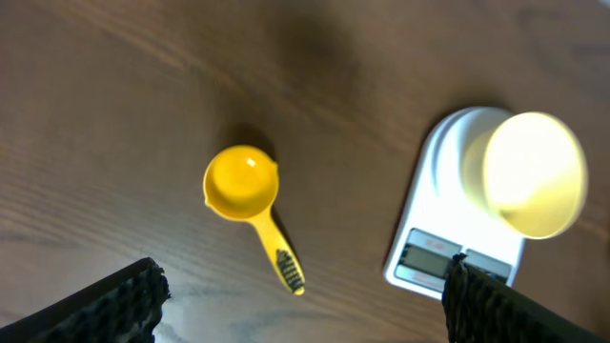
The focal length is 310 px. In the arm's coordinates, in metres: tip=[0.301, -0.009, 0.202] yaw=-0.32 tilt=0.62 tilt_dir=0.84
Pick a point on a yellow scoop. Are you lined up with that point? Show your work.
Yellow scoop: pixel (240, 177)
Going straight down, the gripper lands at: (245, 229)
Gap right in the picture ≈ -0.007 m
Gap up in the picture ≈ 0.048 m
Picture right, in the arm's axes = (cos(yaw), sin(yaw)) = (cos(-0.32), sin(-0.32)) = (0.949, -0.315)
Picture up, in the arm's axes = (-sin(yaw), cos(yaw)) = (0.315, 0.949)
Move = gap right · picture right + gap up · picture up = -0.007 · (0.949, -0.315) + 0.048 · (0.315, 0.949) = (0.008, 0.048) m
New position = tip + move = (0.301, -0.009) + (0.008, 0.048) = (0.309, 0.039) m
Length of the move = √(0.008² + 0.048²) = 0.049 m
Lined up (within 0.02 m)? 0.049 ≥ 0.02, so no
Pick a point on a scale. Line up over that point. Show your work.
Scale: pixel (445, 229)
Going straight down, the gripper lands at: (245, 229)
Gap right in the picture ≈ 0.206 m
Gap up in the picture ≈ 0.000 m
Picture right, in the arm's axes = (cos(yaw), sin(yaw)) = (cos(-0.32), sin(-0.32)) = (0.949, -0.315)
Picture up, in the arm's axes = (-sin(yaw), cos(yaw)) = (0.315, 0.949)
Move = gap right · picture right + gap up · picture up = 0.206 · (0.949, -0.315) + 0.000 · (0.315, 0.949) = (0.195, -0.065) m
New position = tip + move = (0.301, -0.009) + (0.195, -0.065) = (0.496, -0.074) m
Length of the move = √(0.195² + (-0.065)²) = 0.206 m
Lined up before the move (within 0.02 m)? 0.206 ≥ 0.02, so no
